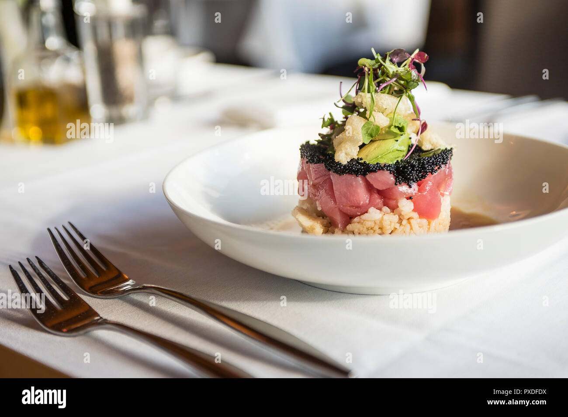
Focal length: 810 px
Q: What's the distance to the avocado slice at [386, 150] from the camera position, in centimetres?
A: It's 41.5 centimetres away.
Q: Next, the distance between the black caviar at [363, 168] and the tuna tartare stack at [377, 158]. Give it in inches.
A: Around 0.4 inches, point to point.
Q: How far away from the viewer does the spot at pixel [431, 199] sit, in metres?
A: Depth: 0.429 metres.
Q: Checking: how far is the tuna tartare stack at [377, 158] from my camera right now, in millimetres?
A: Estimated at 417 millimetres.
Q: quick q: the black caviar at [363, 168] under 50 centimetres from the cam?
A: Yes.
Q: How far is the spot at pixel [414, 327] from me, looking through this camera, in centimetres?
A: It's 36.5 centimetres away.
